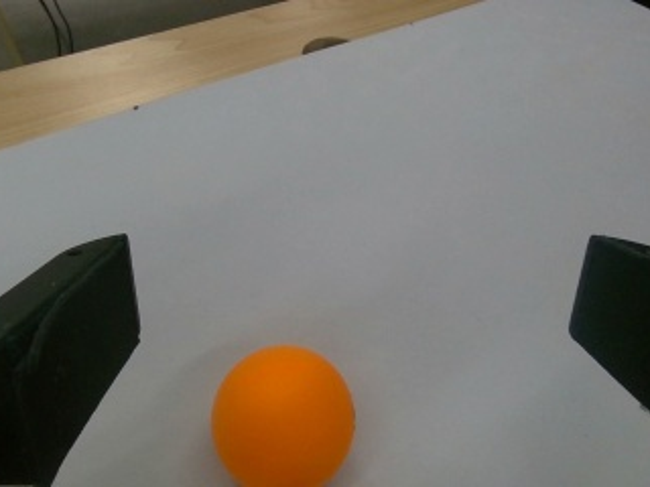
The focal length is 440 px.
How far into the scene is the white table sheet at (403, 173), counting from the camera? Roughly is fine. Answer: I'd estimate 224 mm.
Range to the spot at (232, 287)? Roughly is fine. Answer: It's roughly 174 mm from the lens.
The orange ball at (283, 427) is how far from the camera? Roughly is fine. Answer: That's 112 mm.
Depth to the spot at (413, 94), please. Roughly is fine. Answer: I'd estimate 267 mm.
Tell me the distance from the viewpoint to the spot at (303, 27). Roughly is fine. Answer: It's about 344 mm away.
Let me know the depth of the spot at (167, 463). Roughly is fine. Answer: Looks like 134 mm.
